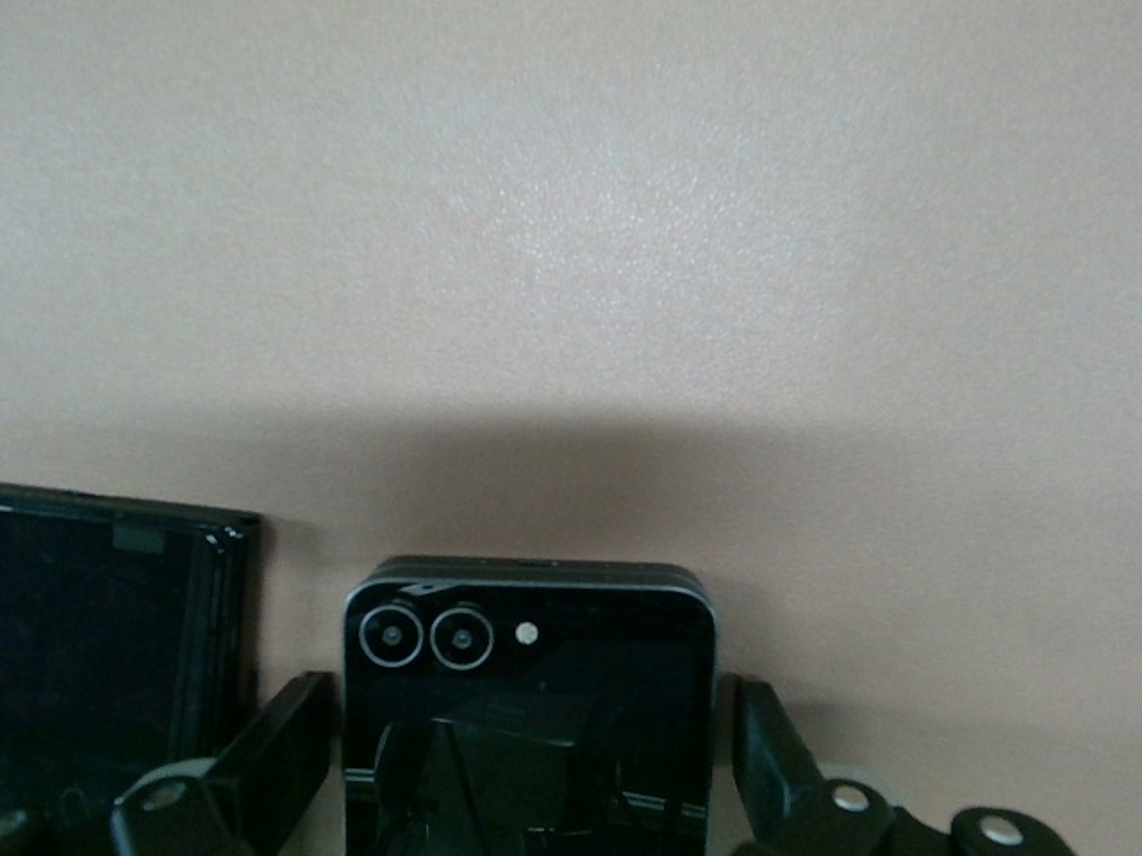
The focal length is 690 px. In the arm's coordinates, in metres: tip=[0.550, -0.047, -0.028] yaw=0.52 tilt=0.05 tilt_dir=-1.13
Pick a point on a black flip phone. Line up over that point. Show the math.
Black flip phone: pixel (529, 699)
Spot straight below the gripper: (533, 697)
Offset right in the picture ≈ 0.002 m
Offset up in the picture ≈ 0.017 m
Picture right, in the arm's axes = (cos(yaw), sin(yaw)) = (cos(0.52), sin(0.52)) = (0.868, 0.497)
Picture up, in the arm's axes = (-sin(yaw), cos(yaw)) = (-0.497, 0.868)
Move = offset right × picture right + offset up × picture up = 0.002 × (0.868, 0.497) + 0.017 × (-0.497, 0.868) = (-0.007, 0.016) m
Target = tip + move = (0.550, -0.047) + (-0.007, 0.016) = (0.543, -0.031) m
Length of the move = √((-0.007)² + 0.016²) = 0.017 m
Lined up to begin with (within 0.02 m)? 0.017 < 0.02, so yes
